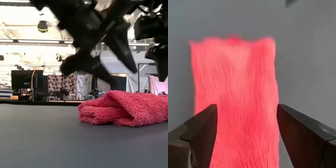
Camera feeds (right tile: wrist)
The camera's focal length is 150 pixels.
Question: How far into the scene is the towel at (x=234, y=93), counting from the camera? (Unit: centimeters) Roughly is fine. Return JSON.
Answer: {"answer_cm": 16}

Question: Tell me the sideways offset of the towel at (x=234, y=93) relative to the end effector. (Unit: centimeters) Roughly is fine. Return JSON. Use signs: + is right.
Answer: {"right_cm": -1}

